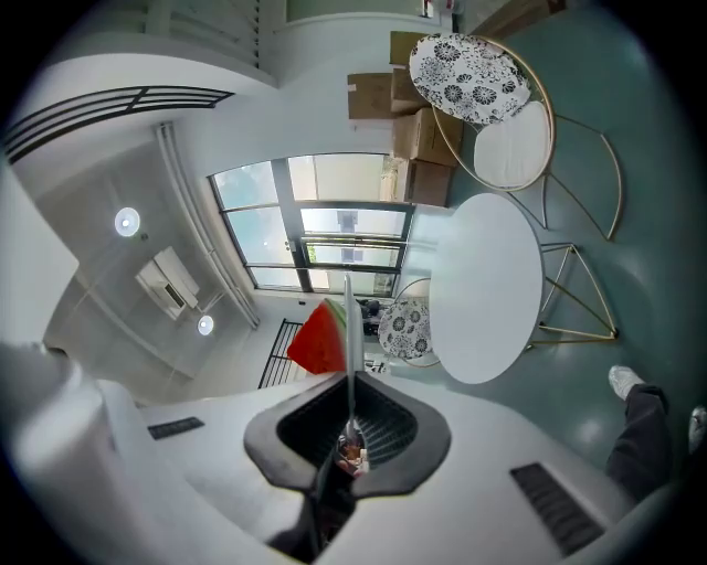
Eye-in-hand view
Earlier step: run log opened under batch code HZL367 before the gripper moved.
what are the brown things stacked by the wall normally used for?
They're cardboard boxes, used for packing, shipping or storing things.
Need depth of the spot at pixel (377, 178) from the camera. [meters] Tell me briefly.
Measured from the camera, the spot at pixel (377, 178) is 2.65 meters away.
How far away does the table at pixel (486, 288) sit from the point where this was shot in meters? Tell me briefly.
The camera sees the table at pixel (486, 288) at a depth of 0.31 meters.
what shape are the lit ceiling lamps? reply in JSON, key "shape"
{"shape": "round"}
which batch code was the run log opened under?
HZL367
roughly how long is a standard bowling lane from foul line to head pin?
60 feet, about 18.3 m
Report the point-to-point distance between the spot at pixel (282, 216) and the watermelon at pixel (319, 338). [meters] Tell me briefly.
distance from the spot at pixel (282, 216) to the watermelon at pixel (319, 338) is roughly 3.80 meters
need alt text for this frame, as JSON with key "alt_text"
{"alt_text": "Fisheye view from a gripper in a bright room with a red wedge of watermelon, a white table, patterned cushions on chairs and large windows"}
